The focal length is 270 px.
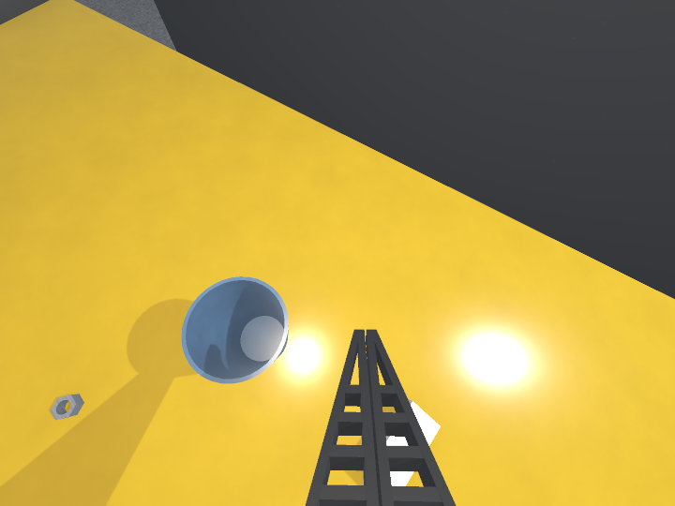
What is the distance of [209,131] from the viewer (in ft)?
1.348

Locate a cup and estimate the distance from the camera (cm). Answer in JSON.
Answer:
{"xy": [234, 330], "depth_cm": 28.2}

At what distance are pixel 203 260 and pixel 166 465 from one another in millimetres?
208

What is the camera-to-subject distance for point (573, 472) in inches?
10.82

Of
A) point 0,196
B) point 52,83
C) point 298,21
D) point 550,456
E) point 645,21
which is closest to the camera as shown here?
point 550,456

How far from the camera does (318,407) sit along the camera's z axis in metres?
0.281

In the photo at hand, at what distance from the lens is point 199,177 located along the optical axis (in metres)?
0.378

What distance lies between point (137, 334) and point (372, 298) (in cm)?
27.0

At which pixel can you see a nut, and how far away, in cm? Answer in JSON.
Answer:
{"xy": [61, 407], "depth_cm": 26.2}

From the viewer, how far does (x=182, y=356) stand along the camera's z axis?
0.291 m

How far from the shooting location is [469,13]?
381 millimetres

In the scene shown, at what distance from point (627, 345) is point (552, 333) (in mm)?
94

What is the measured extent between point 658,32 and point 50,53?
873 millimetres

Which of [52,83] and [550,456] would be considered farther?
[52,83]

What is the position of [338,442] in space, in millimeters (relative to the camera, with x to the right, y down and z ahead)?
(1, 193, 271)

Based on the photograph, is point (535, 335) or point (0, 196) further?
point (0, 196)

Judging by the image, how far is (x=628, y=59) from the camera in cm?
33.8

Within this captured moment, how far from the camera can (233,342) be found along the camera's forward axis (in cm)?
27.9

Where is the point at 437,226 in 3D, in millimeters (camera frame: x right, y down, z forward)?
(140, -38, 375)
